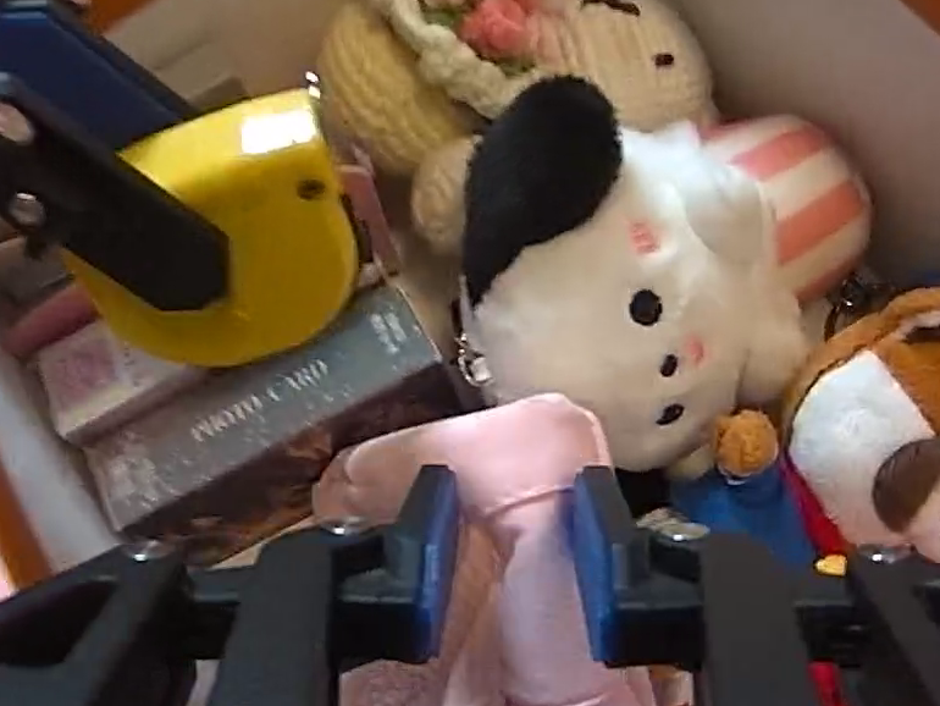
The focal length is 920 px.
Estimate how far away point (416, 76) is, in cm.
22.8
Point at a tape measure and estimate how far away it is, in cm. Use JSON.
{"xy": [254, 231], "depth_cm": 15.7}
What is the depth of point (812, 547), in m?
0.19
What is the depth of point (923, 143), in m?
0.21
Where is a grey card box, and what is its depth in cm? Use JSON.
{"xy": [278, 426], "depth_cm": 20.5}
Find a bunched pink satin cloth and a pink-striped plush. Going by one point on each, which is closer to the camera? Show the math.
Bunched pink satin cloth: at (523, 487), depth ≈ 13.7 cm
Pink-striped plush: at (791, 182), depth ≈ 22.1 cm
Compare the depths: 13.7 < 22.1
Closer to the camera: bunched pink satin cloth
